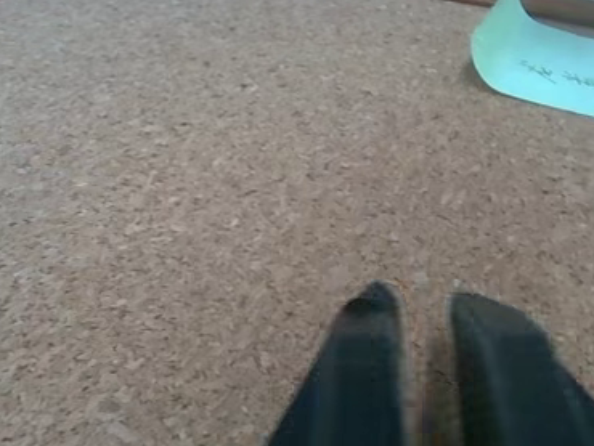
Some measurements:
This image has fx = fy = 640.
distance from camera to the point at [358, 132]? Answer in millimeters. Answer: I'd say 161 mm.
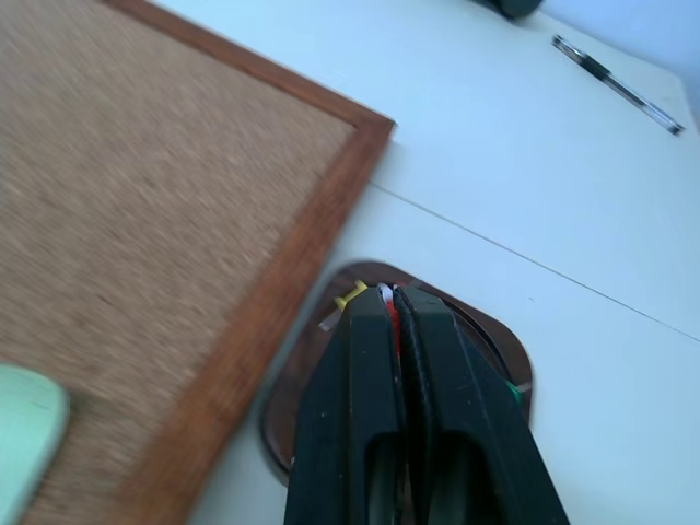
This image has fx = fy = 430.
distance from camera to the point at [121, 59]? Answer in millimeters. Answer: I'd say 198 mm.
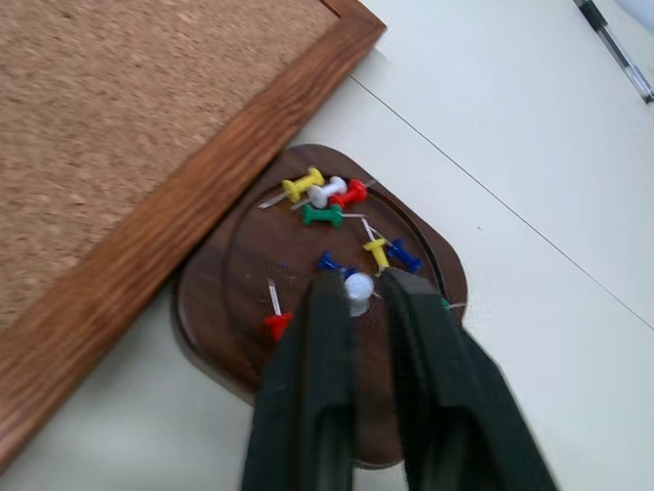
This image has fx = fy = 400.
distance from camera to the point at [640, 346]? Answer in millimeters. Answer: I'd say 233 mm.
